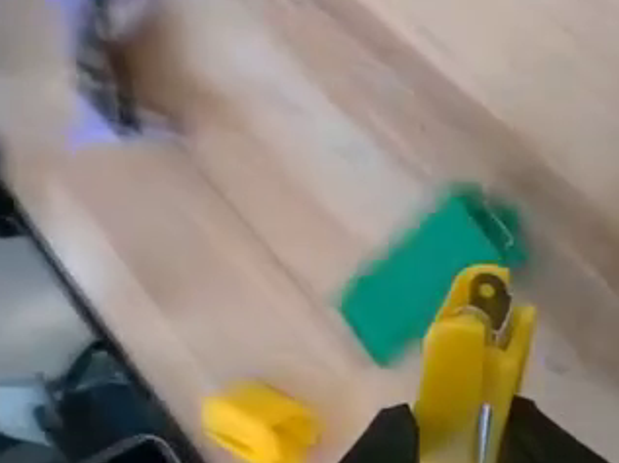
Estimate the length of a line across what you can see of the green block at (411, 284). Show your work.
Real size ≈ 4.0 cm
Edge pixels: (352, 330), (512, 207)
Size in pixels = sqrt((512 - 352)^2 + (330 - 207)^2) = 202 px
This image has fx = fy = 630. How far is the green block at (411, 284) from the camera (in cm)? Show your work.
Distance from the camera = focal length * real size / size in pixels = 630 * 4.0 / 202 = 12.5 cm
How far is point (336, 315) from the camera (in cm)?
17.6
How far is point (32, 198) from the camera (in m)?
0.293
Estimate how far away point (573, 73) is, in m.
0.111
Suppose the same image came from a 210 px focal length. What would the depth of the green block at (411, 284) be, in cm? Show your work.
Distance from the camera = focal length * real size / size in pixels = 210 * 4.0 / 202 = 4.2 cm
